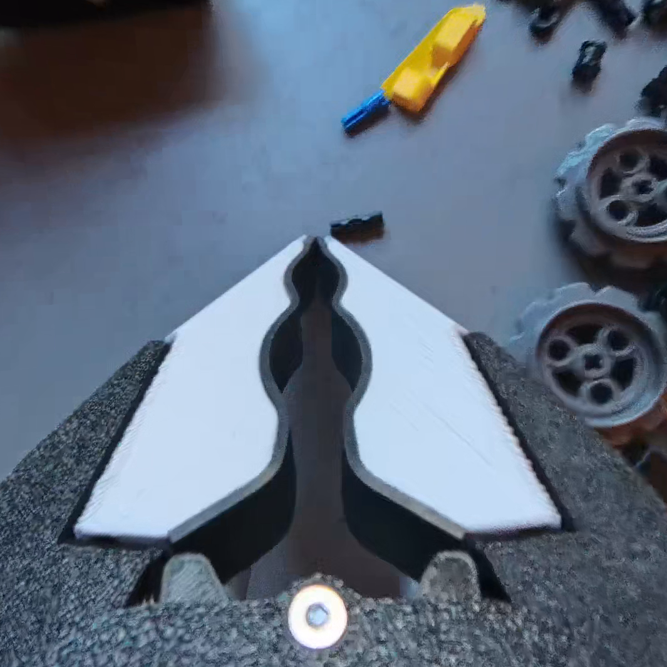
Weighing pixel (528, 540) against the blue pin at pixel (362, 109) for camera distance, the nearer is pixel (528, 540).
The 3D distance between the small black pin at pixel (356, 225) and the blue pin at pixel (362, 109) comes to 4 cm.
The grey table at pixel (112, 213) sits 17 cm from the camera.
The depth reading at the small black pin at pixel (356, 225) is 15 cm.
